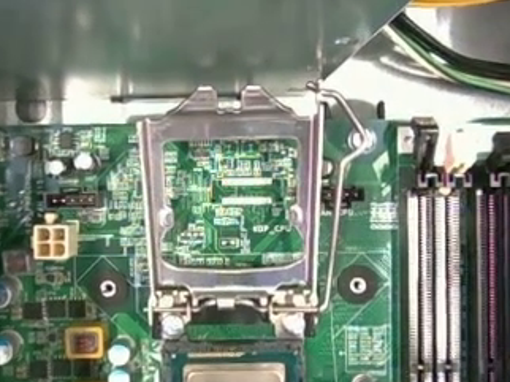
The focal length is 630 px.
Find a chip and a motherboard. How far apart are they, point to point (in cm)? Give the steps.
Chip: at (87, 338), depth ≈ 18.4 cm
Motherboard: at (95, 289), depth ≈ 18.9 cm
Gap in the image plane ≈ 1.4 cm
Depth gap = 18.9 - 18.4 = 0.5 cm
Total distance = √(gap in the image plane² + depth gap²) = √(1.4² + 0.5²) = 1.5 cm
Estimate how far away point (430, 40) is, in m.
0.175
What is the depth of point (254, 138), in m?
0.179
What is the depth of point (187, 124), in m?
0.165
